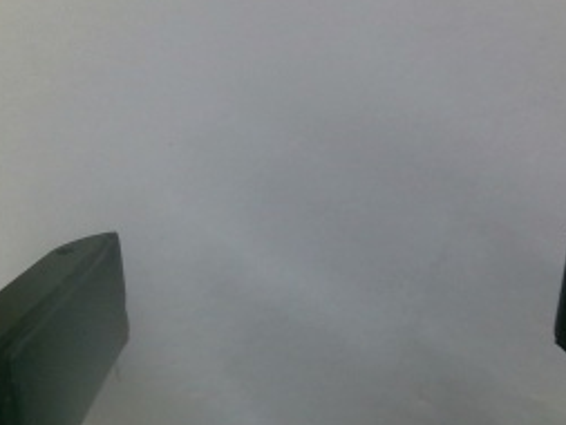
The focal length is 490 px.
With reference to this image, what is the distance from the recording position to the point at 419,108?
0.17m

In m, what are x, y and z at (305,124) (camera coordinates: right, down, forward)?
(0.008, -0.030, 0.168)

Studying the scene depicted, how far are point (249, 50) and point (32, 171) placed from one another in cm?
8.7

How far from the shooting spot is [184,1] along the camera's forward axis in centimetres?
19.7

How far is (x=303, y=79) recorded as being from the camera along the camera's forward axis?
17.9 cm

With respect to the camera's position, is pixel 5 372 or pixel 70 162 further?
pixel 70 162

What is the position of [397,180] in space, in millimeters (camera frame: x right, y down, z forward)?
(37, -11, 158)

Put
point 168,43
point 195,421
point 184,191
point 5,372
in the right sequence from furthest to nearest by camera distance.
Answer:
point 168,43 > point 184,191 > point 195,421 > point 5,372

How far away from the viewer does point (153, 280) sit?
5.41 inches

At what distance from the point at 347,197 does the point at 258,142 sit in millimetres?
36

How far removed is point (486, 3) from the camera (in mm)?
208

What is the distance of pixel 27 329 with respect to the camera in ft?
0.21

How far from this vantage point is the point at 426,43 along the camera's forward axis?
0.19 meters

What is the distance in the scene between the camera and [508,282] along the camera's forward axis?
141 millimetres

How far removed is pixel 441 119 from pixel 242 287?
94 millimetres

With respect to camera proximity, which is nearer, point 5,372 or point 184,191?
point 5,372

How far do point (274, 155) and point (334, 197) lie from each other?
0.03m

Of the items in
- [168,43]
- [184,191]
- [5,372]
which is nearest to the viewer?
[5,372]

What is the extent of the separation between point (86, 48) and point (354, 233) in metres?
0.12

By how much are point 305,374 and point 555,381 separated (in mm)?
67

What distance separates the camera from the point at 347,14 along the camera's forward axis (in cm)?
19.8

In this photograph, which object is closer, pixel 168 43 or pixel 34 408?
pixel 34 408

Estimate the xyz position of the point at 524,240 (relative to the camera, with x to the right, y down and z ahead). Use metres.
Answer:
(0.075, 0.009, 0.149)
